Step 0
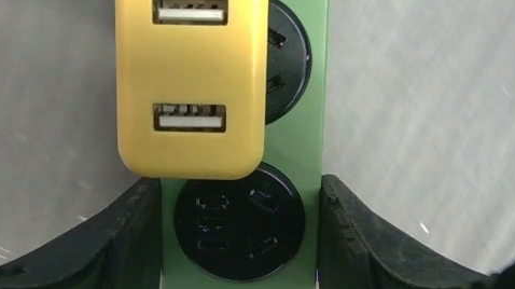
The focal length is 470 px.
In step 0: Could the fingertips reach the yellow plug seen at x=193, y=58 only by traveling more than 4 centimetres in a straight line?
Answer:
yes
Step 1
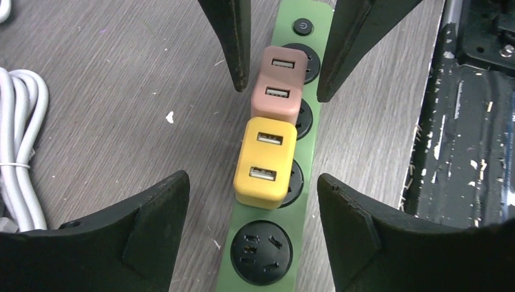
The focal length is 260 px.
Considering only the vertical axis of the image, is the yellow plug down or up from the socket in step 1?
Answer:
up
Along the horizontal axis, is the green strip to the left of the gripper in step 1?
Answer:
no
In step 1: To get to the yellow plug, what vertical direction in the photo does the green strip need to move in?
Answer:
up
